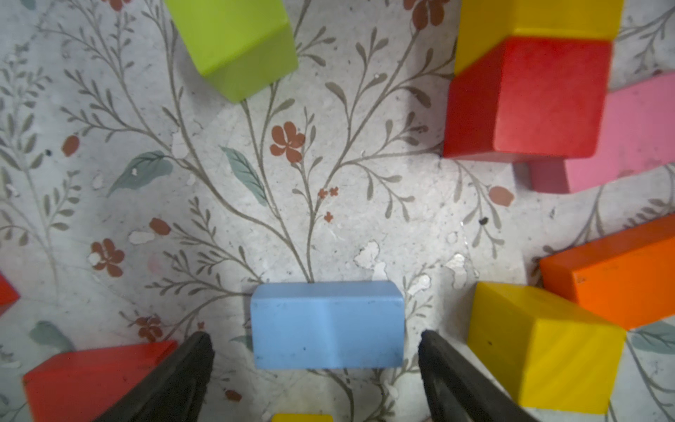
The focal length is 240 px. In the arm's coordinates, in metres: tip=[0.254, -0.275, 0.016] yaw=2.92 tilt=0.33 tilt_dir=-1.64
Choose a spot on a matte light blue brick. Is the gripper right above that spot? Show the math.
Matte light blue brick: at (328, 325)
Going straight down, the gripper lands at: (321, 340)
Gap right in the image: about 0.003 m
Gap up in the image: about 0.006 m
Image right, in the arm's axes = (cos(yaw), sin(yaw)) = (cos(2.92), sin(2.92)) = (-0.976, 0.220)
Image up, in the arm's axes = (-sin(yaw), cos(yaw)) = (-0.220, -0.976)
Move = gap right * image right + gap up * image up = 0.003 * (-0.976, 0.220) + 0.006 * (-0.220, -0.976) = (-0.004, -0.005) m
Goal = tip + move = (0.254, -0.275) + (-0.004, -0.005) = (0.250, -0.280) m
Length of the move = sqrt((-0.004)^2 + (-0.005)^2) = 0.006 m
Lined up (within 0.02 m)? 0.006 < 0.02, so yes
